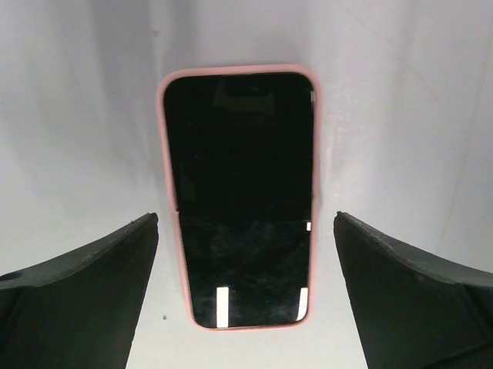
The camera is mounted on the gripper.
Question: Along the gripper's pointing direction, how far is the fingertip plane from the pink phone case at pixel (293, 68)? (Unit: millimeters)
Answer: around 49 millimeters

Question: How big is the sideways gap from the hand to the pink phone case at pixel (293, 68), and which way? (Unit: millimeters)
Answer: right by 23 millimeters

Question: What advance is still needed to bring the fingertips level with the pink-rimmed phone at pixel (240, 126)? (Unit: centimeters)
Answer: around 2.8 centimeters

